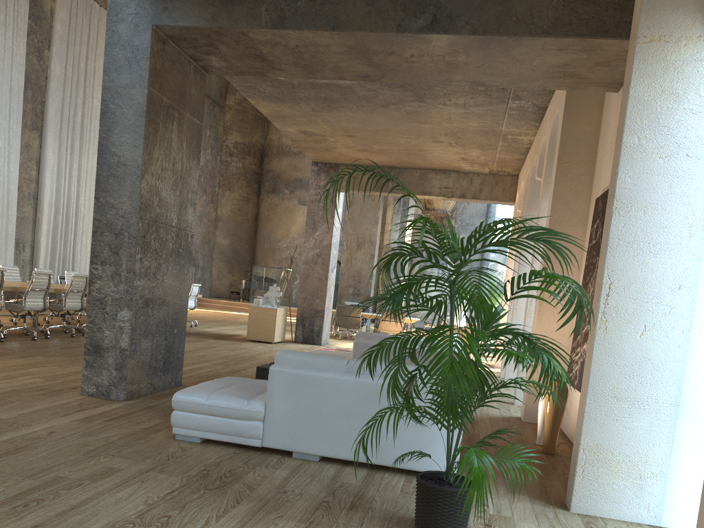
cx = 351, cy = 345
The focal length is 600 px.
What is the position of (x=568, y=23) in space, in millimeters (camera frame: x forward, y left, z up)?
(4561, -1638, 2431)

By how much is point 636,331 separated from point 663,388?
0.37m

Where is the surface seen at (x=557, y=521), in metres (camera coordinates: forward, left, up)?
(3.46, -1.18, -1.01)

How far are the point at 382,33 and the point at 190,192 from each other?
2.51m

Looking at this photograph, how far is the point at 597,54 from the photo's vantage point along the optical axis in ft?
15.8

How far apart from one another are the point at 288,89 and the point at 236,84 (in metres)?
0.71

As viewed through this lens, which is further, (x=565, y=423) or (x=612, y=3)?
(x=565, y=423)

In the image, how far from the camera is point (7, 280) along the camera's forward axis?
35.1ft

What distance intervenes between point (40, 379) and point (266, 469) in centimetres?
338

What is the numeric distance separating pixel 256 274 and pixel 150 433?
3499cm

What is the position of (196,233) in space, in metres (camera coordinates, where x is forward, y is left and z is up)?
(25.70, 6.62, 4.78)

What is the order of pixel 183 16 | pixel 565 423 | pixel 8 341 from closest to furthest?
1. pixel 183 16
2. pixel 565 423
3. pixel 8 341

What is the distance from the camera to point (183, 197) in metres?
6.07

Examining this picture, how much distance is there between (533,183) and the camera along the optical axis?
9276 millimetres

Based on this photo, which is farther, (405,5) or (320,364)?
(405,5)

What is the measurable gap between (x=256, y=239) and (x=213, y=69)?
22761 mm

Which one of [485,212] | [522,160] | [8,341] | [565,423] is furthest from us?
[485,212]

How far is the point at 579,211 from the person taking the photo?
6275 mm

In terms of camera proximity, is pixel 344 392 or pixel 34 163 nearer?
pixel 344 392

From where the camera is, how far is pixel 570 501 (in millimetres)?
3677

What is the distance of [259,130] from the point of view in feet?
92.3

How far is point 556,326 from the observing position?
6.39 meters

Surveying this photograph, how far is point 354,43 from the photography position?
5.08m
